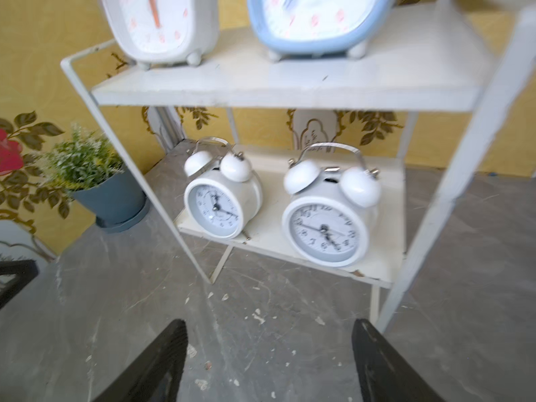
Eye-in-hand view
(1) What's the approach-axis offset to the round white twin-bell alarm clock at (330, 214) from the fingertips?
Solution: Roughly 11.1 centimeters.
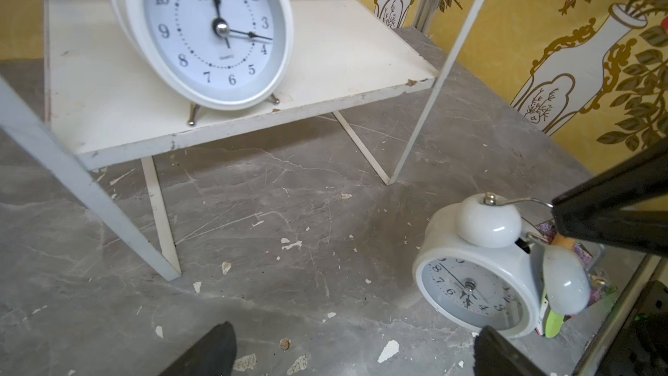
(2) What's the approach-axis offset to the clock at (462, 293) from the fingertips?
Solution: Roughly 7.6 centimeters.
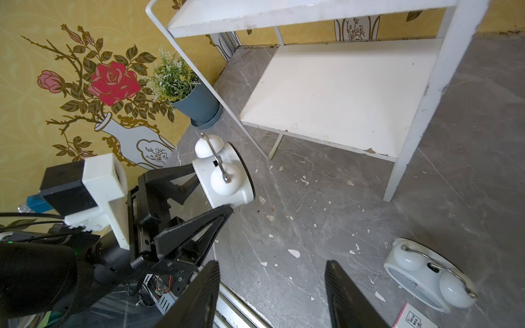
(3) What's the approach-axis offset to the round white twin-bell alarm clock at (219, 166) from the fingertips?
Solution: Roughly 11.8 centimeters.
